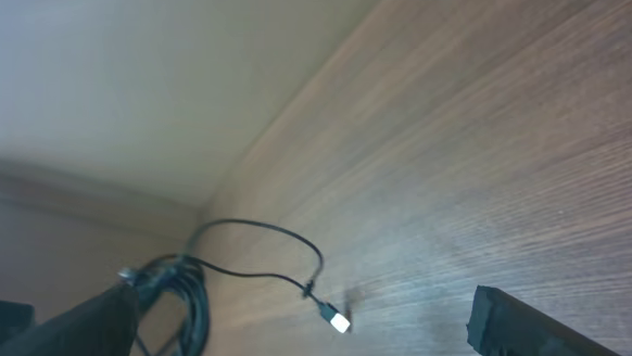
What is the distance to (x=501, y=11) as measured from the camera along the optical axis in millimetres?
301

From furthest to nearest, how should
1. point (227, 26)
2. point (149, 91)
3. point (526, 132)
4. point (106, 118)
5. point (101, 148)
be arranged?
point (101, 148)
point (106, 118)
point (149, 91)
point (227, 26)
point (526, 132)

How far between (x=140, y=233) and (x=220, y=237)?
307mm

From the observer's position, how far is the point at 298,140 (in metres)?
0.589

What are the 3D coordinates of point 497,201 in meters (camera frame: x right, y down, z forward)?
(0.131, 0.017, 0.255)

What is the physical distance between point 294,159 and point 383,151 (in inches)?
8.80

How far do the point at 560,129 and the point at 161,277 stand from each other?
11.76 inches

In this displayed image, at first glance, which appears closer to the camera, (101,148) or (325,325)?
(325,325)

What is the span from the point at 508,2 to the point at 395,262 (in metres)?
0.244

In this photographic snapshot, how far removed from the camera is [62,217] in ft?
2.896

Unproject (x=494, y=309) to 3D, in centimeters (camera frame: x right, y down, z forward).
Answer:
(4.4, 3.3, 8.7)

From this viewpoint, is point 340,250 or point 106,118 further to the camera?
point 106,118

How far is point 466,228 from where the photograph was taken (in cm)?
27.1

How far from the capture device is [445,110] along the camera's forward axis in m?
0.324

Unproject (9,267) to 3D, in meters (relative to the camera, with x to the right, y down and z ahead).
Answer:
(-0.708, 0.207, 0.793)

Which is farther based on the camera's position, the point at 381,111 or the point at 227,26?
the point at 227,26

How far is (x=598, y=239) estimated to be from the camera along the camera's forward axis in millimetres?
197

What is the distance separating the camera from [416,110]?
0.358 metres

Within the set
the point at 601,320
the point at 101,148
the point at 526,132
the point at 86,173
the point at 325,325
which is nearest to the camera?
the point at 601,320

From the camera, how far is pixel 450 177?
0.298m

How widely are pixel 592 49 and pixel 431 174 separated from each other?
141 millimetres

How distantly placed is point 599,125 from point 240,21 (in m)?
0.478

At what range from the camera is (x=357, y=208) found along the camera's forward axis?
395 millimetres
